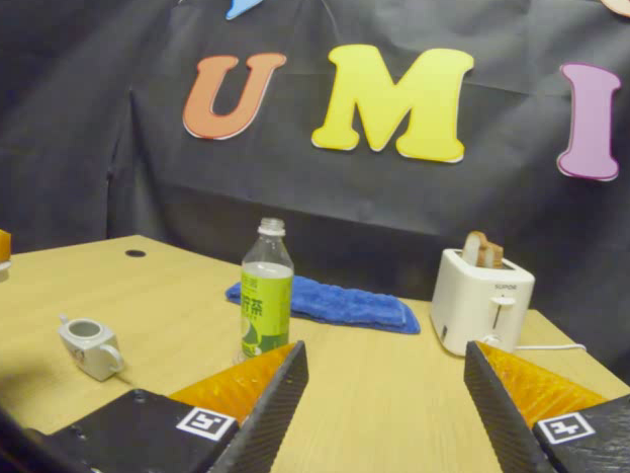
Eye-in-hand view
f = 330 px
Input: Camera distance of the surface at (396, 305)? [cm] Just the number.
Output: 60.7
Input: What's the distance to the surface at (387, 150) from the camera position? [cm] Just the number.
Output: 67.5
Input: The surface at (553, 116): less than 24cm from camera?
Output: nope
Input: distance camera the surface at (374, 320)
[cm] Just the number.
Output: 55.2
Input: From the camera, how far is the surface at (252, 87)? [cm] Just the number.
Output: 82.7
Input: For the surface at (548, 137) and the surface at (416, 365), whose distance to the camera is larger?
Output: surface at (548, 137)
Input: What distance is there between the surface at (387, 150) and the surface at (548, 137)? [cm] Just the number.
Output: 35.5
